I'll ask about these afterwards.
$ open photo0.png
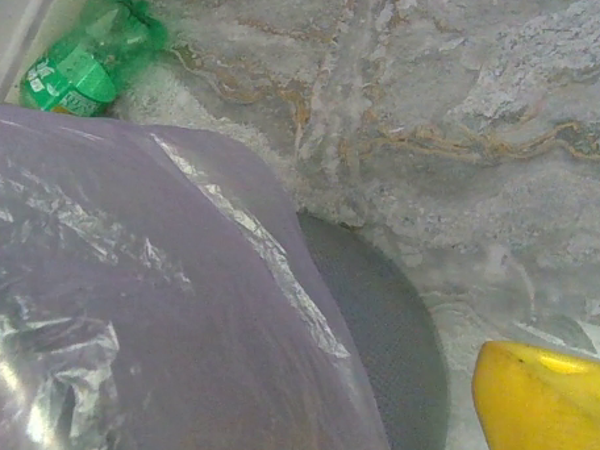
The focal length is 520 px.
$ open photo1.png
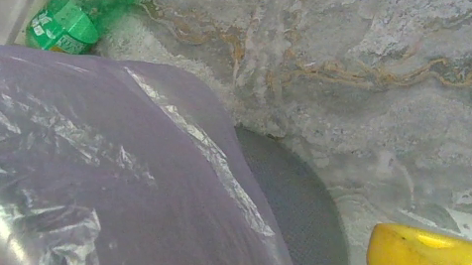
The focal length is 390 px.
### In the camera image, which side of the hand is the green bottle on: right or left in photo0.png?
left

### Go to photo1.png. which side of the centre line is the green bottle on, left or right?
left

